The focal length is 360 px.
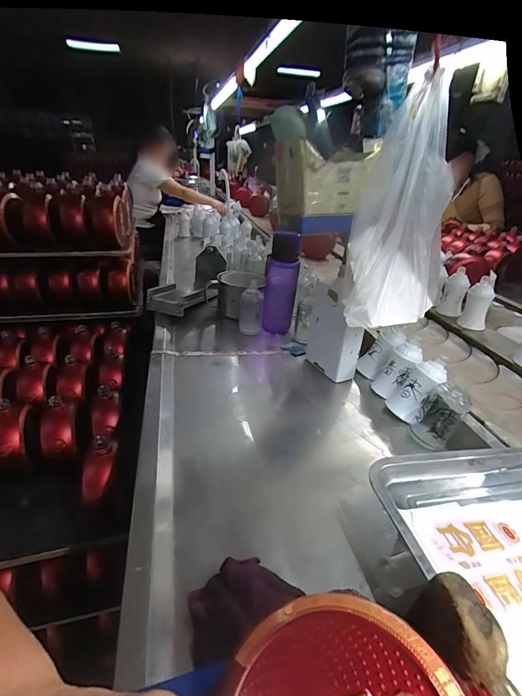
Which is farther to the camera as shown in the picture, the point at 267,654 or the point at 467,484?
the point at 467,484

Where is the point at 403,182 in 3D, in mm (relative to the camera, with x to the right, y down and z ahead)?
(192, -221, 482)

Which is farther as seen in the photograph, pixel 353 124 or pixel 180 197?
pixel 180 197

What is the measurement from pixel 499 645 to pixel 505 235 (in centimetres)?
164.5

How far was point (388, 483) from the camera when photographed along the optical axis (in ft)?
1.282

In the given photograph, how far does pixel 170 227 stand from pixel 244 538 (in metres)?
1.974

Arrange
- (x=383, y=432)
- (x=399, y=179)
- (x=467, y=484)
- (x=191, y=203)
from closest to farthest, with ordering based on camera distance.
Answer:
(x=467, y=484), (x=399, y=179), (x=383, y=432), (x=191, y=203)

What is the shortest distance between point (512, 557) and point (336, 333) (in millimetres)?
415

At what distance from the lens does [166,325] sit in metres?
0.855

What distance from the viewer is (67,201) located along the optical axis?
2.922ft

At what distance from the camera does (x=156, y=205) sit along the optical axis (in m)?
2.505

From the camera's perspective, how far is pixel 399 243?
497 millimetres

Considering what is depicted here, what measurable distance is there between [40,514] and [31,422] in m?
0.179

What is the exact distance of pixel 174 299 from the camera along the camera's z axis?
86.7cm

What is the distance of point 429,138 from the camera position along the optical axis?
0.460m

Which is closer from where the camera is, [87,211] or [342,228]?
[342,228]

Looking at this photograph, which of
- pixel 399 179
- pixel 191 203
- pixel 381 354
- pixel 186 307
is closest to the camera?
pixel 399 179

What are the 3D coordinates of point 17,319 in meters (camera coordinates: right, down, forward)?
(-0.668, -0.077, 0.988)

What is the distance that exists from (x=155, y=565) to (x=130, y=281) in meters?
0.856

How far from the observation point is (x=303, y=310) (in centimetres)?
79.5

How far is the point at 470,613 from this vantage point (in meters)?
0.207

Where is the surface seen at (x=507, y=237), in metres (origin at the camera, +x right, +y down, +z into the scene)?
(0.987, -0.444, 1.442)

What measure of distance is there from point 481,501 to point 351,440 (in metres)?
0.187
